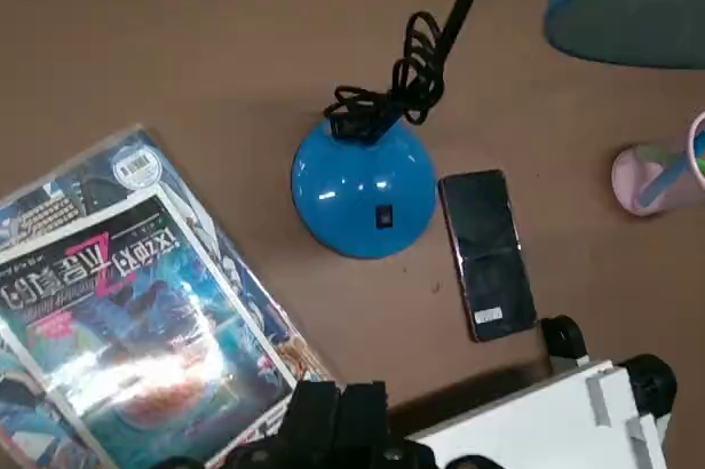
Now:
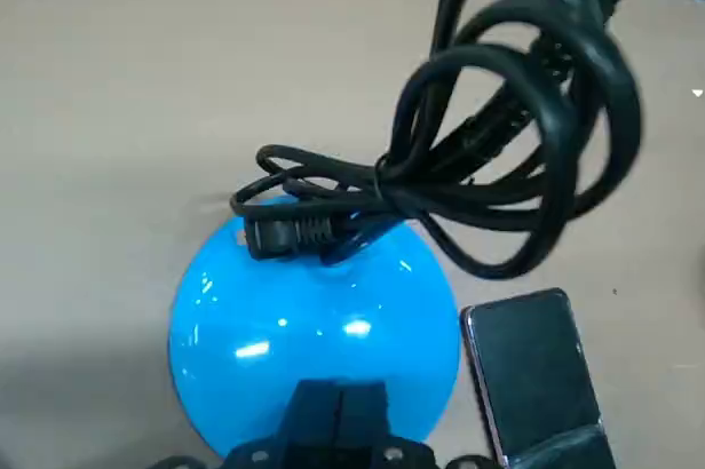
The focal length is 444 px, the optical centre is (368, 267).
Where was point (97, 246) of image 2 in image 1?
[257, 137]
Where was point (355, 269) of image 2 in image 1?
[380, 152]
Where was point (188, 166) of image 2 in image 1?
[295, 98]
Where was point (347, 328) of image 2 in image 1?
[377, 184]
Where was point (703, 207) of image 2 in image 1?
[611, 125]
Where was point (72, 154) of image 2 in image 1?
[243, 92]
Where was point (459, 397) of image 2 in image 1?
[436, 224]
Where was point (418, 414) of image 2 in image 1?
[412, 227]
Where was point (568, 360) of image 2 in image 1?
[500, 210]
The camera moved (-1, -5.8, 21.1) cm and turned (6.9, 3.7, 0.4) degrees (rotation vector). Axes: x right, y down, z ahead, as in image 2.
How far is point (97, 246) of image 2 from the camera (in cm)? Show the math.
In image 1: (257, 137)
Lens distortion: small
Without the rotation = (257, 137) rotated by (-6.9, -3.7, -0.4) degrees = (229, 192)
Shift in x = 229 − 97 = 132 px
Pixels from centre = 229 − 368 = -139 px
Depth = (focal length × move right − pixels from centre × move ahead) ÷ shift = (444 × (-1) − (-139) × 21.1) ÷ 132 = (-444 − (-2932.9)) ÷ 132 = 2488.9 ÷ 132 = 18.9 cm
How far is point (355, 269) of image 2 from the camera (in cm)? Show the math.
In image 1: (380, 152)
Lens distortion: small
Without the rotation = (380, 152) rotated by (-6.9, -3.7, -0.4) degrees = (351, 208)
Shift in y = 208 − 269 = -61 px
Pixels from centre = 208 − 267 = -59 px
Depth = (focal length × move down − pixels from centre × move ahead) ÷ shift = (444 × (-5.8) − (-59) × 21.1) ÷ (-61) = (-2575.2 − (-1244.9)) ÷ (-61) = -1330.3 ÷ (-61) = 21.8 cm
